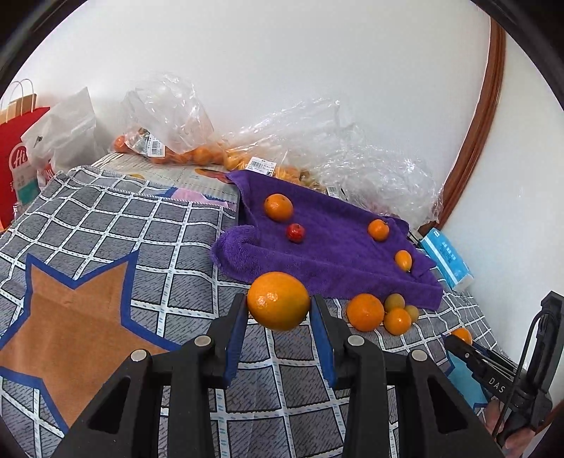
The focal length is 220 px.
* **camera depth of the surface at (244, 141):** 39.9 cm
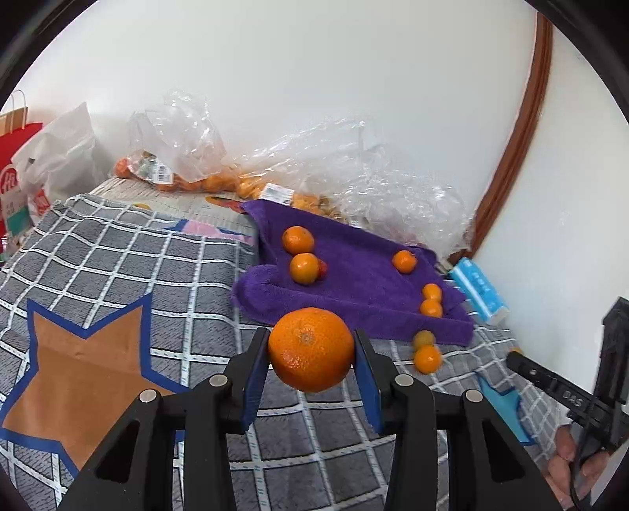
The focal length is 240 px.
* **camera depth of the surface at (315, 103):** 41.3 cm
